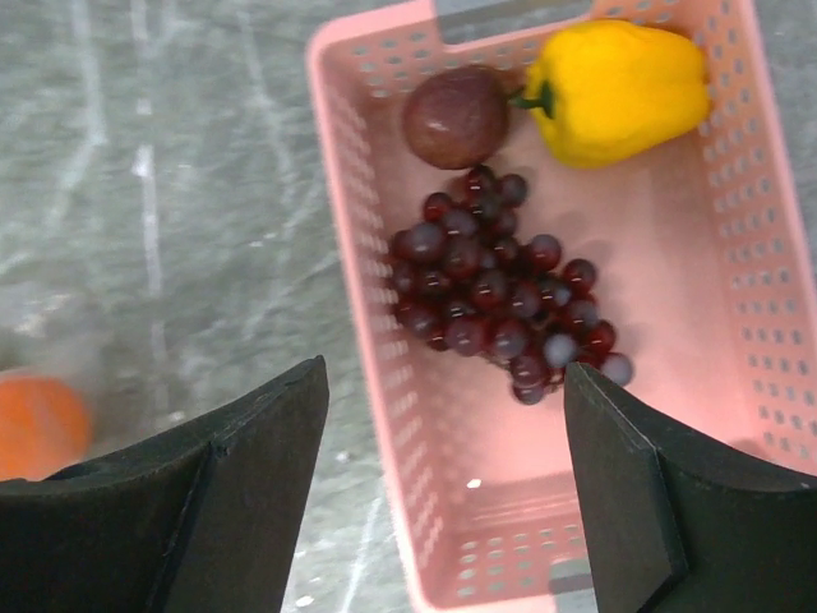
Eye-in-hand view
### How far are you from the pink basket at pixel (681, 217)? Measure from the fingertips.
The fingertips are 239 millimeters from the pink basket.

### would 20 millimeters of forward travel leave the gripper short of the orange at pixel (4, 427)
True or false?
true

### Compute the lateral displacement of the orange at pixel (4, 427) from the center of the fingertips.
Around 228 millimeters left.

